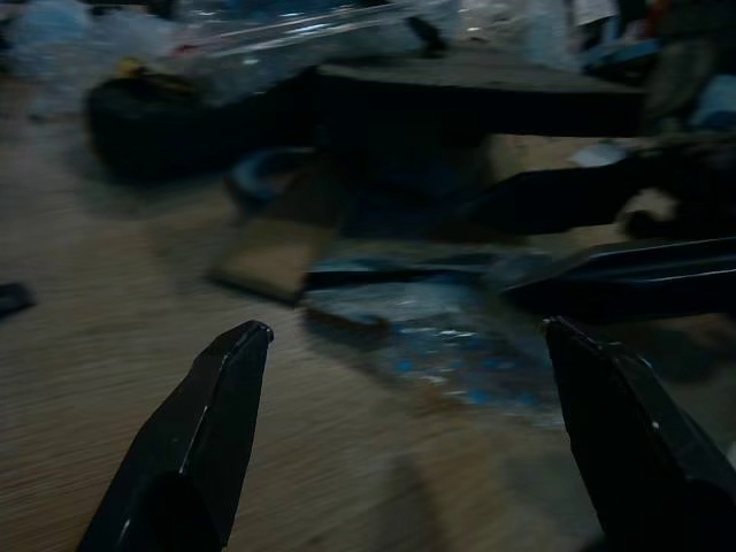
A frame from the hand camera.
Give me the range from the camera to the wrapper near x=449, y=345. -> 16.6 cm
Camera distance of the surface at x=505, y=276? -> 18.9 cm
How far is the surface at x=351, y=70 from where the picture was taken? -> 20.7 cm
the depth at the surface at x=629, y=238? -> 21.3 cm
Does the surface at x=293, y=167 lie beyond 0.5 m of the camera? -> no
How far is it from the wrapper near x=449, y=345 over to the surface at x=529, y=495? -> 5.4 cm
